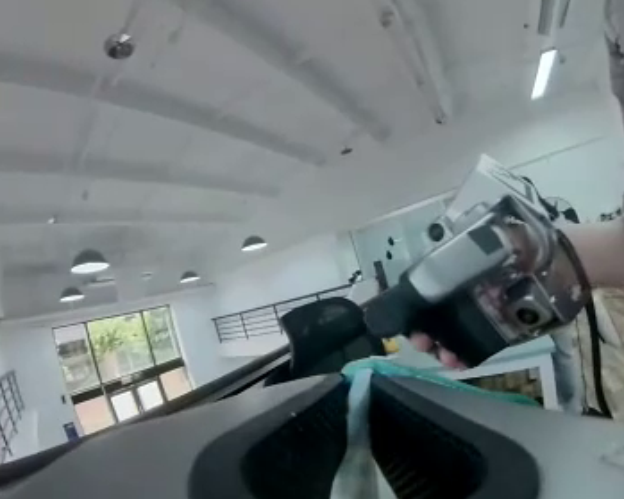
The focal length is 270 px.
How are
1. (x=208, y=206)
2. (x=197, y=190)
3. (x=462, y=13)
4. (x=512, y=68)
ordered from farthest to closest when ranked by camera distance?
(x=208, y=206) → (x=197, y=190) → (x=512, y=68) → (x=462, y=13)

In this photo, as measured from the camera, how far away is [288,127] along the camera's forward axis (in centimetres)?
431.7

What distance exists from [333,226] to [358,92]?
293.2 cm

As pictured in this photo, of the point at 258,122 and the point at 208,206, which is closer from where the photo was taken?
the point at 258,122

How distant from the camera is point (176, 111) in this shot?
3.11 metres

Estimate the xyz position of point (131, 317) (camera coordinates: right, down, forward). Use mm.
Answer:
(-4590, 1684, 6294)

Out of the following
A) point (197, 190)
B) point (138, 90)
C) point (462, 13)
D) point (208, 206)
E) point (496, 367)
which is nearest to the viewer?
point (496, 367)

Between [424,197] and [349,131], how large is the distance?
6.333ft

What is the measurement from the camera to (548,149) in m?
3.47

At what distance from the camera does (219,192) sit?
547.8 centimetres

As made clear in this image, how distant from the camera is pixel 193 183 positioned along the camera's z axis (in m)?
4.85

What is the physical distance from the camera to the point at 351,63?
9.722ft

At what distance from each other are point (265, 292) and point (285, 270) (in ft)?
2.39

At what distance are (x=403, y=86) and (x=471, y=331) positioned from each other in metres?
4.40

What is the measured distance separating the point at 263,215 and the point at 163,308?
3574mm

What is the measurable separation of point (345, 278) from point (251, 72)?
164.27 inches

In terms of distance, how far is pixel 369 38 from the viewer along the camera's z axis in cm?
256.8

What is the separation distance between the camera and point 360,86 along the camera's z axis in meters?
3.47

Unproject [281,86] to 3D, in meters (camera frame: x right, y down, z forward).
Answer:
(-0.452, -2.123, 3.260)

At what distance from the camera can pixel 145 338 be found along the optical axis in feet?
21.36

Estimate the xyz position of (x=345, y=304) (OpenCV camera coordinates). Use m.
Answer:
(0.116, 0.195, 0.928)

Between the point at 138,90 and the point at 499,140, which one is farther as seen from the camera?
the point at 499,140

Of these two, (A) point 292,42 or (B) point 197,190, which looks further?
(B) point 197,190
